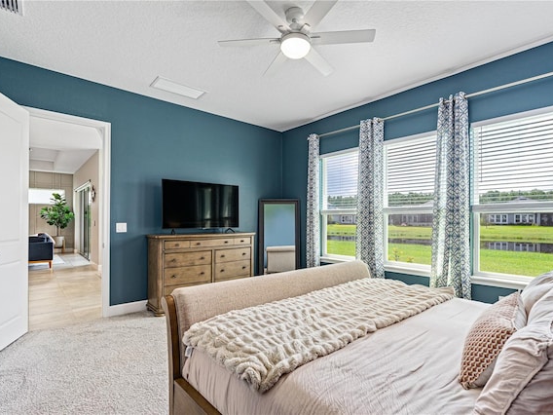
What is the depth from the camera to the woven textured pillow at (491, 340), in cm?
107.6
